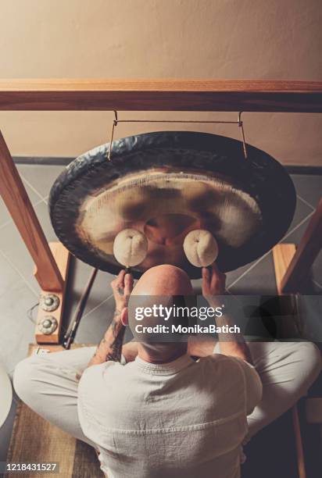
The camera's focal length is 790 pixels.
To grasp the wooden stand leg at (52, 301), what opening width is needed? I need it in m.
0.096m
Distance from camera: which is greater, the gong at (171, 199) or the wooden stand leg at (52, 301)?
the wooden stand leg
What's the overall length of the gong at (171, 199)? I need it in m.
0.766m
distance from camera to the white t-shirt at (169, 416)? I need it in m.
2.373m
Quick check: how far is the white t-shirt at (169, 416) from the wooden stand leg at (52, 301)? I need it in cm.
98.2cm
